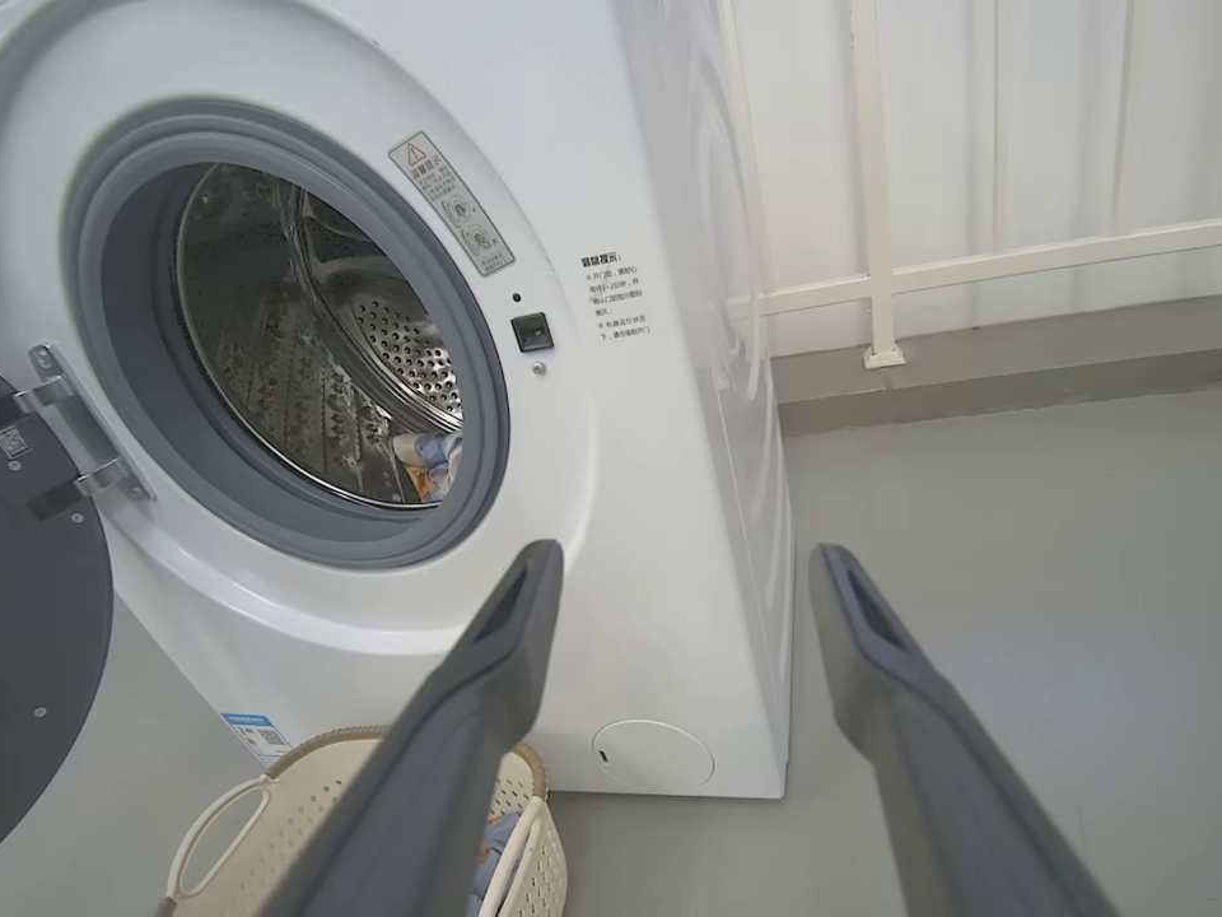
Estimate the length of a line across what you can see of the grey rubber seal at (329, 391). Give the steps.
Physical size ≈ 34.4 cm
Opposite edges: (117, 130), (453, 544)
Size in the image = √((453 − 117)² + (544 − 130)²) = 533 px
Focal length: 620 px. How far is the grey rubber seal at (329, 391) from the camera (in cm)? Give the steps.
Depth = focal length × physical size / size in the image = 620 × 34.4 / 533 = 40.0 cm
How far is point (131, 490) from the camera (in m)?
0.52
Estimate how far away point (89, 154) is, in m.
0.38
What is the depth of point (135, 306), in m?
0.47
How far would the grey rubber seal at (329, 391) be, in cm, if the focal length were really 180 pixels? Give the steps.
Depth = focal length × physical size / size in the image = 180 × 34.4 / 533 = 11.6 cm
